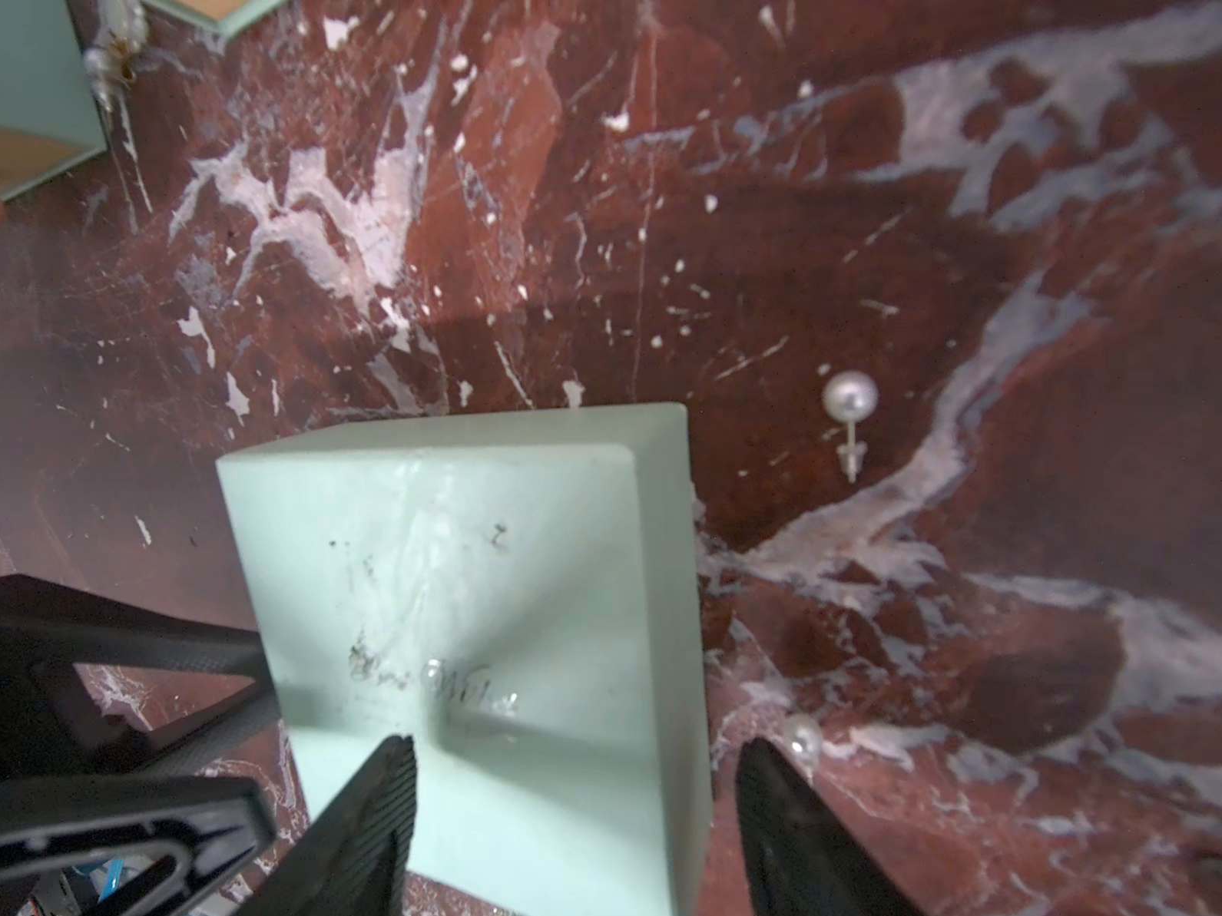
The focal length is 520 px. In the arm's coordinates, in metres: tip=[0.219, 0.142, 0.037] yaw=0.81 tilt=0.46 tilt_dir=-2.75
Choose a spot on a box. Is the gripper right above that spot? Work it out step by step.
Box: pixel (487, 606)
Going straight down, the gripper lands at: (574, 759)
Offset right in the picture ≈ -0.014 m
Offset up in the picture ≈ 0.029 m
Picture right, in the arm's axes = (cos(yaw), sin(yaw)) = (cos(0.81), sin(0.81)) = (0.689, 0.724)
Picture up, in the arm's axes = (-sin(yaw), cos(yaw)) = (-0.724, 0.689)
Move = offset right · picture right + offset up · picture up = -0.014 · (0.689, 0.724) + 0.029 · (-0.724, 0.689) = (-0.031, 0.010) m
New position = tip + move = (0.219, 0.142) + (-0.031, 0.010) = (0.188, 0.152) m
Distance to move = √((-0.031)² + 0.010²) = 0.033 m
Lined up (within 0.02 m)? 0.033 ≥ 0.02, so no
